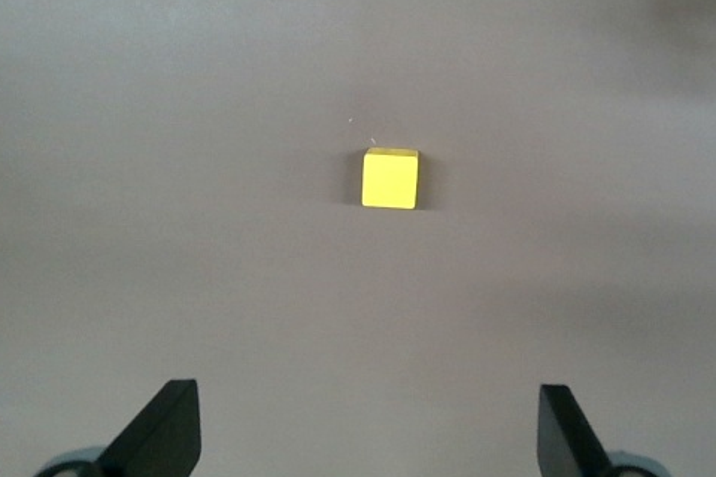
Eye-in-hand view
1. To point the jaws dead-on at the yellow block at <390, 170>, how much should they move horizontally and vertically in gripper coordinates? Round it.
1 centimetre left, 3 centimetres up
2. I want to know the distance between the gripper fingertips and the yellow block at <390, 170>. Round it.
37 centimetres
